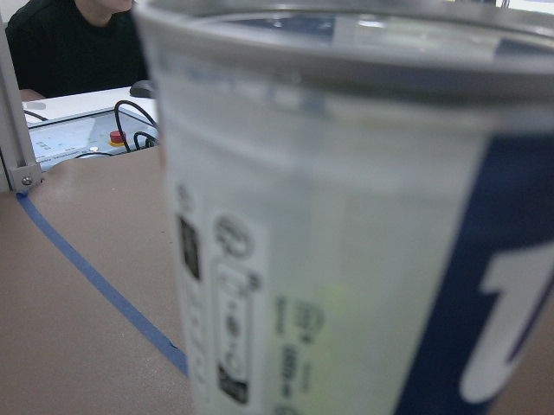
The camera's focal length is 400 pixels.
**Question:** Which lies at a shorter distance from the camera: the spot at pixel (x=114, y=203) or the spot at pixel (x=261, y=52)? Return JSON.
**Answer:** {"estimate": "spot at pixel (x=261, y=52)"}

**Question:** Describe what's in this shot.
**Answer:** A blurry pale container with a metallic rim and a dark blue panel fills most of the view, with a brown surface marked with blue tape and a person in dark clothing behind it.

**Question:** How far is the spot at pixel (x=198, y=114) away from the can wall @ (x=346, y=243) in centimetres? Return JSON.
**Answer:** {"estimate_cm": 7.1}

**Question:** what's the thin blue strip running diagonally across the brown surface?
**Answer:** a strip of blue tape

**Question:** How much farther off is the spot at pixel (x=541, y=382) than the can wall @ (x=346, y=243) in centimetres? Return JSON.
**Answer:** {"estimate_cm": 14.4}

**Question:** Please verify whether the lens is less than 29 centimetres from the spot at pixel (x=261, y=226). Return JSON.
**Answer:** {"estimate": true}

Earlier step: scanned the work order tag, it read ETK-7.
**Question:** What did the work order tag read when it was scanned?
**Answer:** The work order tag read ETK-7.

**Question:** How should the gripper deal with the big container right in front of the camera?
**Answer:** Back off a little to get a clear view, then grip it gently around the side so it doesn't dent or tip.

